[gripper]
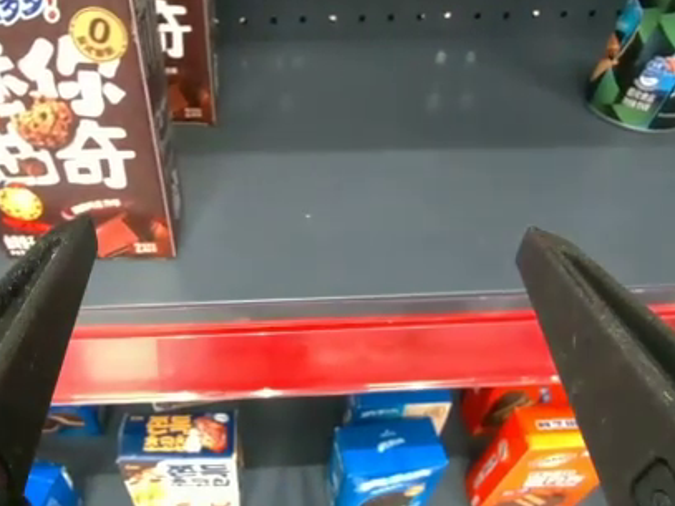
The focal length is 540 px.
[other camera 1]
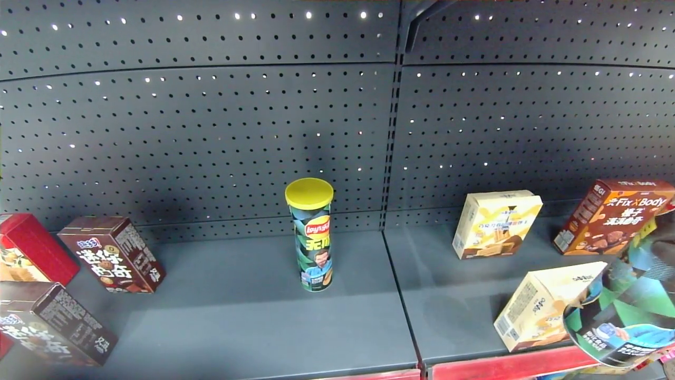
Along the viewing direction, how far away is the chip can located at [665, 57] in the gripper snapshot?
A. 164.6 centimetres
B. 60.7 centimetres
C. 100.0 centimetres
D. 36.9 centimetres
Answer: D
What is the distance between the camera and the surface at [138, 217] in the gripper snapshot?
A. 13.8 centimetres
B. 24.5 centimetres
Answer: B
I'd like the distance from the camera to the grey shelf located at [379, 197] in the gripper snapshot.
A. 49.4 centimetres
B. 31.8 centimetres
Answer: B
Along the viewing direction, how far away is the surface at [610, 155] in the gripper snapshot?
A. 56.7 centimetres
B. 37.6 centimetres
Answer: B
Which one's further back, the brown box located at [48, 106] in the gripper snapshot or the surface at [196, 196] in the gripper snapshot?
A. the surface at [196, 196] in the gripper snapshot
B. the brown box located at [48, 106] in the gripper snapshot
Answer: A
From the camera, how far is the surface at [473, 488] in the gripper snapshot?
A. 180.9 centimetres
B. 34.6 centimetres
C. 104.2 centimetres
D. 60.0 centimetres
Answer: D
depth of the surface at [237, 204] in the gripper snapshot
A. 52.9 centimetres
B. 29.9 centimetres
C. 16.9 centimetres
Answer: B
